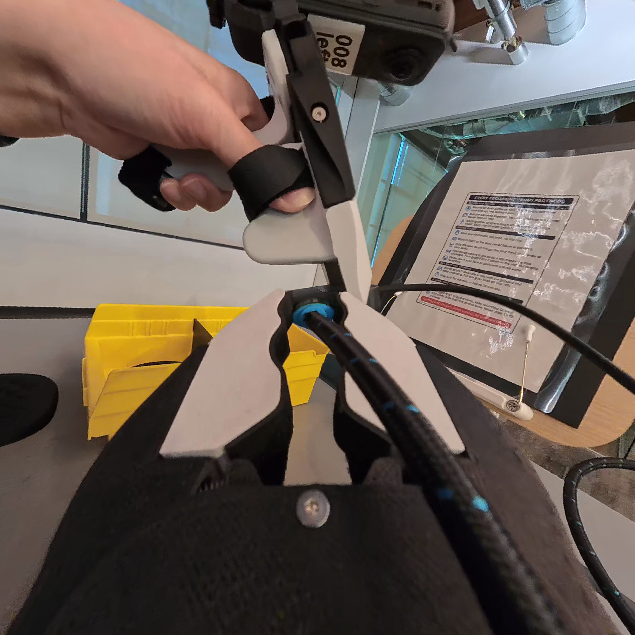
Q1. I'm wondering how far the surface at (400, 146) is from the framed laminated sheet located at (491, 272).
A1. Straight line: 4722 mm.

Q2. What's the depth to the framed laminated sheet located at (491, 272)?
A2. The framed laminated sheet located at (491, 272) sits about 362 mm away.

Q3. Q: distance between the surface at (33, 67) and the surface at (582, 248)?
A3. They're about 445 mm apart.

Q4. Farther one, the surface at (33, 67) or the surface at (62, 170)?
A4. The surface at (62, 170) is the more distant one.

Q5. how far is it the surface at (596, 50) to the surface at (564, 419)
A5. Close to 3055 mm.

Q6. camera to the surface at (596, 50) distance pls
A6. Approximately 1910 mm.

